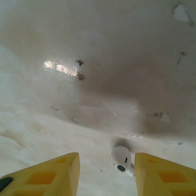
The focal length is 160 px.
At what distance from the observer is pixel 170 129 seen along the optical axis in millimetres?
96

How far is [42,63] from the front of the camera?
9.0cm

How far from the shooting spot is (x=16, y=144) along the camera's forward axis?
133mm

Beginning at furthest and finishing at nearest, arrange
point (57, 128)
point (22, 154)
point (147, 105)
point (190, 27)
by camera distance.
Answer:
point (22, 154) > point (57, 128) > point (147, 105) > point (190, 27)

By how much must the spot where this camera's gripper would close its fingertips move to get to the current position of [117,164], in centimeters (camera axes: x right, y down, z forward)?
(0.7, 0.5, 0.7)

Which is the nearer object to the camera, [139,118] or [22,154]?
[139,118]

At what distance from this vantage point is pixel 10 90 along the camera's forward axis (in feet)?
0.341

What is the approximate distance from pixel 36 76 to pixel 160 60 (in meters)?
0.069

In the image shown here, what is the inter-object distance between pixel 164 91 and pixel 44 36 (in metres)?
0.068

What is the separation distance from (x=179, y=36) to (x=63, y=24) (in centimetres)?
5.3

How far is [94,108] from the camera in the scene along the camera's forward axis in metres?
0.099

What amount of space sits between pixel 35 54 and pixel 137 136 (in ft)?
0.256

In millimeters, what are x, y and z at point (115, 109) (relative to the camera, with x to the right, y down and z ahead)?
(11, 7, 96)

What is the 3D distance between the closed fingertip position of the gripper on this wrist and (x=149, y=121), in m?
0.034

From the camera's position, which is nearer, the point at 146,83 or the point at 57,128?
the point at 146,83

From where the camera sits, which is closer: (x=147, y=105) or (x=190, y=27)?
(x=190, y=27)

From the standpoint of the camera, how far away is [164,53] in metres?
0.074

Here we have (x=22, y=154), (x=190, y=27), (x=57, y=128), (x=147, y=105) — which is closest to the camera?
(x=190, y=27)

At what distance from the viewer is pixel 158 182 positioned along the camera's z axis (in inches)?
2.31

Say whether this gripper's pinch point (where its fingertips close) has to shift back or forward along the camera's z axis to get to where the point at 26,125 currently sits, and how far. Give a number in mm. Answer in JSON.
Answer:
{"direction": "forward", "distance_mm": 26}

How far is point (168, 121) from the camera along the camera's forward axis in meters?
0.093

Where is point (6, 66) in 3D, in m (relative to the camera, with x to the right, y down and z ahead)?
(-0.053, -0.018, 0.095)

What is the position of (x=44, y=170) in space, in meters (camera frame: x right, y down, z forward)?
(-0.023, 0.032, 0.071)

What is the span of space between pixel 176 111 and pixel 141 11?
0.056m

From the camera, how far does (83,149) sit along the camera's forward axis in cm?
12.1

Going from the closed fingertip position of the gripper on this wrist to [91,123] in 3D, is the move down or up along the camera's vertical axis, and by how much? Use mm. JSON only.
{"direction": "up", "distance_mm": 20}
